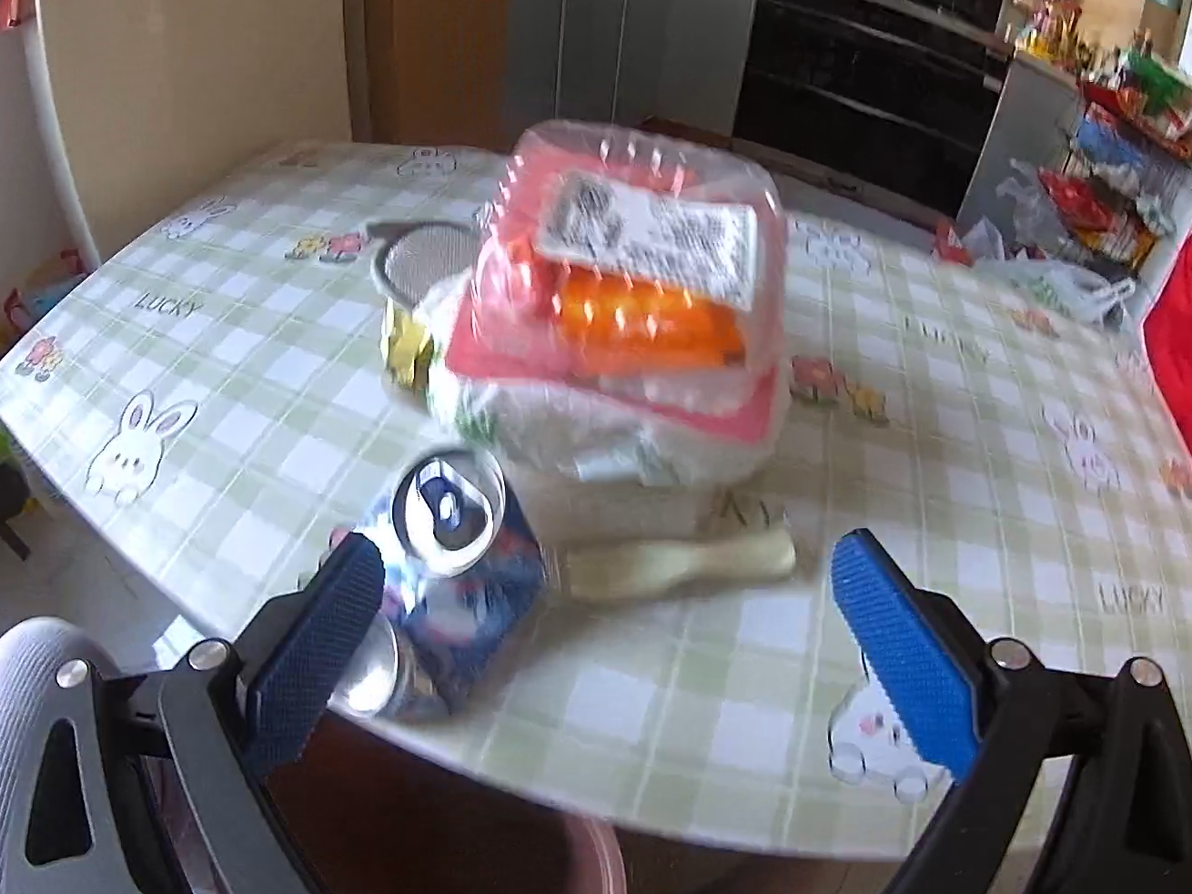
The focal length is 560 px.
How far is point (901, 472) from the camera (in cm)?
32.5
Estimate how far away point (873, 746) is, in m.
0.200
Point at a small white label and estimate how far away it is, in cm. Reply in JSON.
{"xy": [601, 224], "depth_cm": 20.8}
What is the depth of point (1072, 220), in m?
1.055
